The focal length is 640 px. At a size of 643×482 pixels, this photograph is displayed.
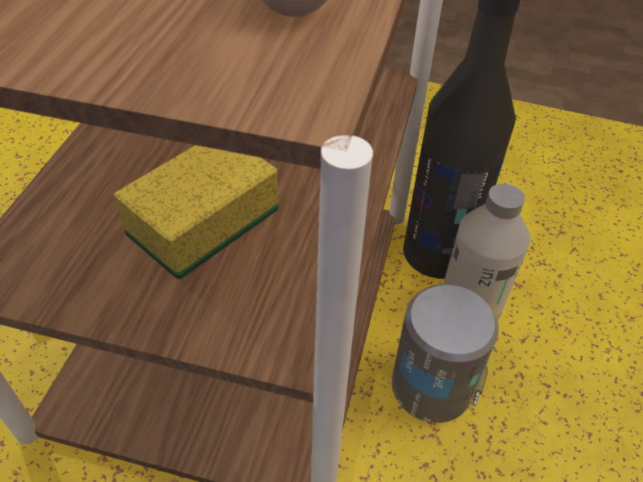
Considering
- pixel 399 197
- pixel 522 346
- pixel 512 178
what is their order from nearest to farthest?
pixel 522 346, pixel 399 197, pixel 512 178

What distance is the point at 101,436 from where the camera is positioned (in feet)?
1.752

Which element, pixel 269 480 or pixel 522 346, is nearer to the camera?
pixel 269 480

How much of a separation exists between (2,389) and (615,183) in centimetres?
69.3

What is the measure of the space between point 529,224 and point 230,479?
43.3 centimetres

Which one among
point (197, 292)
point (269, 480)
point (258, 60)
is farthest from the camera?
point (269, 480)

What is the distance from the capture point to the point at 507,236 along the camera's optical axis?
54.5 centimetres

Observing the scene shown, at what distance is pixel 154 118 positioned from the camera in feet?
0.788

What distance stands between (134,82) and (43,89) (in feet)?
0.114

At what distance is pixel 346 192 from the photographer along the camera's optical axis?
23.0 cm

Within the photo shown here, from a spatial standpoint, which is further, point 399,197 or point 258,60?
point 399,197

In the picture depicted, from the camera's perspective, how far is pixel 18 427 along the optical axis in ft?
1.696

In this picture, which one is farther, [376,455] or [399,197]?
[399,197]

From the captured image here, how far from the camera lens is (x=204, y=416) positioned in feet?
1.800

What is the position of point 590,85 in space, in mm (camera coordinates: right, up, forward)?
(858, 496, 2032)

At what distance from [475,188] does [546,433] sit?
0.224 m

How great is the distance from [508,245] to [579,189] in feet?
0.905

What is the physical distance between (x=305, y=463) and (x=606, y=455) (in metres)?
0.259

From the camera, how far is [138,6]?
0.294 meters

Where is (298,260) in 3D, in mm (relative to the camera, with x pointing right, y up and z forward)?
(-15, -13, 431)

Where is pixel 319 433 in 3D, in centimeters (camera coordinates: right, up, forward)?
(-0.1, -11.5, 38.0)

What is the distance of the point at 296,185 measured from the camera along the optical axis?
481 mm

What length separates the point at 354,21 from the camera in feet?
0.949
